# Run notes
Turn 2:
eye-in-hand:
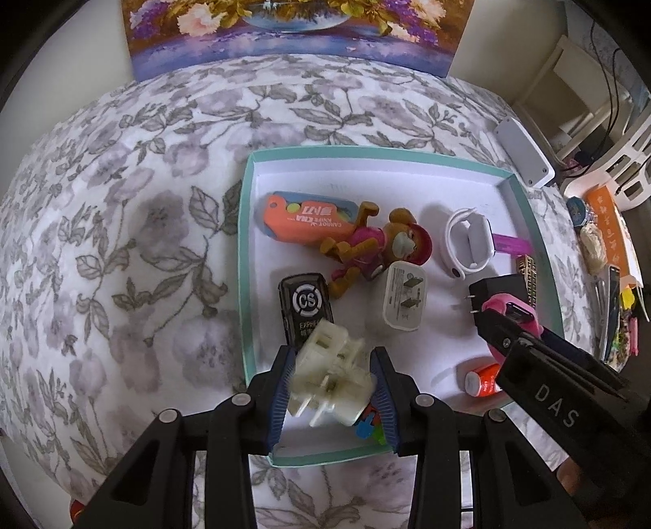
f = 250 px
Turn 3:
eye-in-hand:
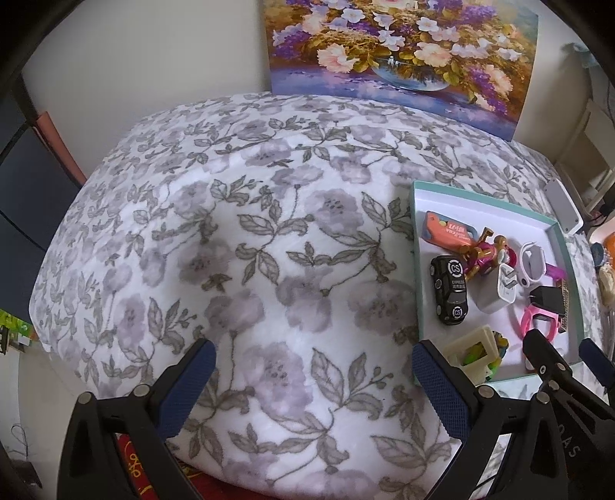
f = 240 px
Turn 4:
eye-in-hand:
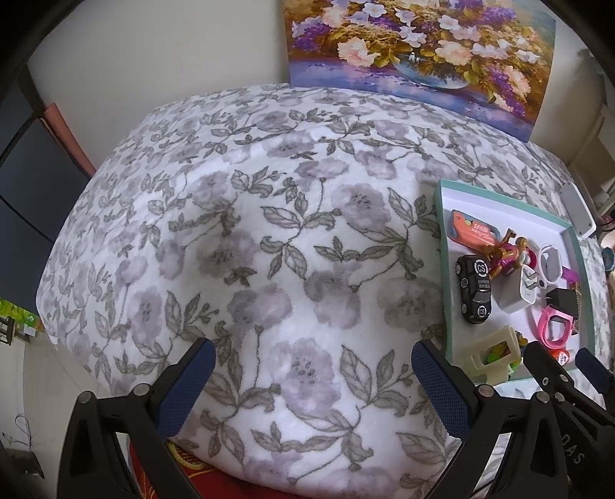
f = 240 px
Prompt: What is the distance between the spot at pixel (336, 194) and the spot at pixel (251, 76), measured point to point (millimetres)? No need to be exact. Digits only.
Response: 471

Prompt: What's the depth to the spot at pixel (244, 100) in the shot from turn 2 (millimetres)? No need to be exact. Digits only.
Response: 225

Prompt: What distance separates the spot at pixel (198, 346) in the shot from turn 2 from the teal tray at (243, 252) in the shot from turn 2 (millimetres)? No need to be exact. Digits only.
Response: 78

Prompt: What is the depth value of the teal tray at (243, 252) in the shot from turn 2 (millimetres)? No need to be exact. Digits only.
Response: 159

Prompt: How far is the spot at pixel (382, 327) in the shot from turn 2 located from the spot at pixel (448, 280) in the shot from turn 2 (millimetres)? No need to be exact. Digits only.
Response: 87

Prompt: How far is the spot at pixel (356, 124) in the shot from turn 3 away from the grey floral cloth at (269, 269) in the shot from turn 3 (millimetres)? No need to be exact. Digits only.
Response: 307

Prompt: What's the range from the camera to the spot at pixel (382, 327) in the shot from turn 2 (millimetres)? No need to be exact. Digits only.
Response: 151

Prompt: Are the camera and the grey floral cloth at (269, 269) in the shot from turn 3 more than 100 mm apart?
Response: Yes.

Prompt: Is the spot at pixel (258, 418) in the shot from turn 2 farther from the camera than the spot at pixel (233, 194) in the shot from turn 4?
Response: No.

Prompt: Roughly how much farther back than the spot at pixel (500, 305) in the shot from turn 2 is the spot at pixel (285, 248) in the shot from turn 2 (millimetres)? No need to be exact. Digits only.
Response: 51

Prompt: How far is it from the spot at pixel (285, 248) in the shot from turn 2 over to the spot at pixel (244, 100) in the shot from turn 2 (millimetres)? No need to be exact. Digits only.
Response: 211

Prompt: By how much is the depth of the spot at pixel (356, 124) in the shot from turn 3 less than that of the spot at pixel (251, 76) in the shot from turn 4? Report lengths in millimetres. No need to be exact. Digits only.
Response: 80

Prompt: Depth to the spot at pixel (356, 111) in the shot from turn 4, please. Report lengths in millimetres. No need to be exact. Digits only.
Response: 356

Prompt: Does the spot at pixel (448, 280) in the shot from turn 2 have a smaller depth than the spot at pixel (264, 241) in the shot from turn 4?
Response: Yes.

